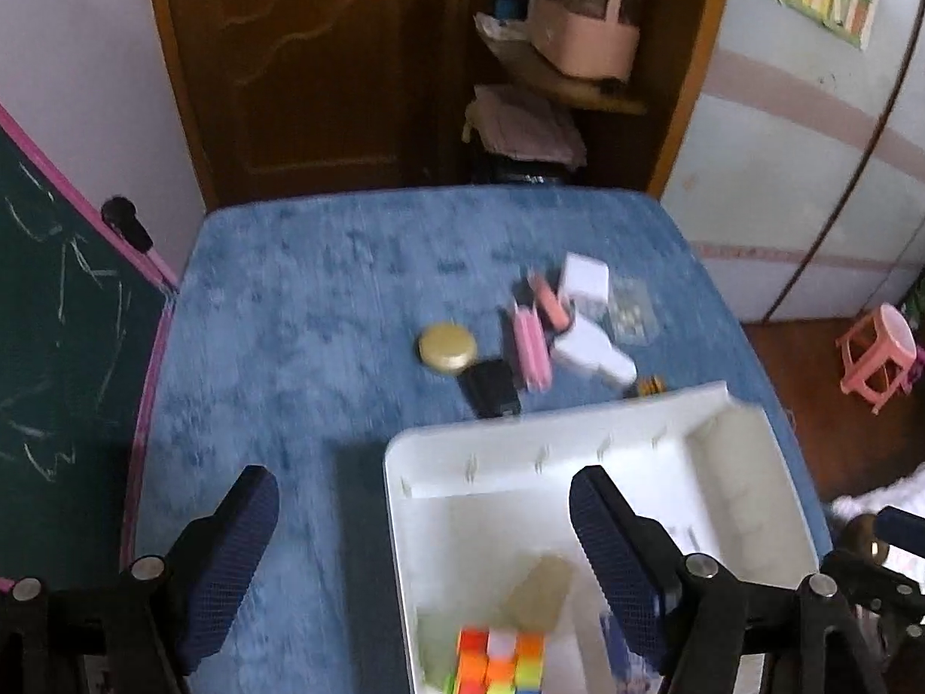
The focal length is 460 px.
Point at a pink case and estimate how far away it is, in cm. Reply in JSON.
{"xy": [529, 334], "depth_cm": 42.3}
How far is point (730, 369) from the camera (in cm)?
42.7
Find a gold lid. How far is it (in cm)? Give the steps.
Position in the image: (445, 345)
Edges: (424, 363), (469, 331)
Size in pixels = √((469 - 424)² + (363 - 331)²) = 55 px
Actual size ≈ 5.3 cm
Depth = focal length × actual size / size in pixels = 460 × 5.3 / 55 = 44.3 cm
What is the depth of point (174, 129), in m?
1.162
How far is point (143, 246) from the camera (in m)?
0.582
